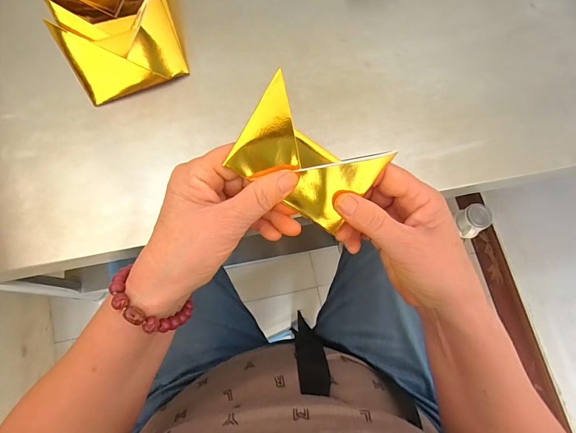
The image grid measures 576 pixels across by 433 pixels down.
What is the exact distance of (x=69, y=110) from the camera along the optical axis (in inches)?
12.74

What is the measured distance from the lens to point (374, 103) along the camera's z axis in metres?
0.333

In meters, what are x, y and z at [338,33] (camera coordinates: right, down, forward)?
(0.053, -0.193, 0.357)

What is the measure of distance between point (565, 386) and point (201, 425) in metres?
0.991

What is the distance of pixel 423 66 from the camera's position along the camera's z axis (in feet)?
1.135

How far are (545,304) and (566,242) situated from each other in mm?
168

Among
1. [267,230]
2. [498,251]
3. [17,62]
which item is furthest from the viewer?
[498,251]

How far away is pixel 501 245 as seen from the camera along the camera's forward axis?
3.134ft

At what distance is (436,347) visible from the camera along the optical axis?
276 mm

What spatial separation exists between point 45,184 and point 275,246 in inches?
29.72

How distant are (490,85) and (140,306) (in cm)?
37.9

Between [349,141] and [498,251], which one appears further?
[498,251]

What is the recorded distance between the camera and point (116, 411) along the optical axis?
10.42 inches

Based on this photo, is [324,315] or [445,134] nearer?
[445,134]

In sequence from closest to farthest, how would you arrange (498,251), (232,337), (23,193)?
1. (23,193)
2. (232,337)
3. (498,251)

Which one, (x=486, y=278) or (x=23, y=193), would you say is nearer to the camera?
(x=23, y=193)

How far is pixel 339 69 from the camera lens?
0.345 meters

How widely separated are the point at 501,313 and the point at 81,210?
45.44 inches

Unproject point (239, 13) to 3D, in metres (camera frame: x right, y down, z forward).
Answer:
(-0.052, -0.216, 0.361)

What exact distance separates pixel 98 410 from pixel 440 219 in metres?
0.289

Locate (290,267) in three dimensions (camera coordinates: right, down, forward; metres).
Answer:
(0.006, 0.154, 1.030)

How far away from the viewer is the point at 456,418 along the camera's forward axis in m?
0.282

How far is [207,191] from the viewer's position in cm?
23.3
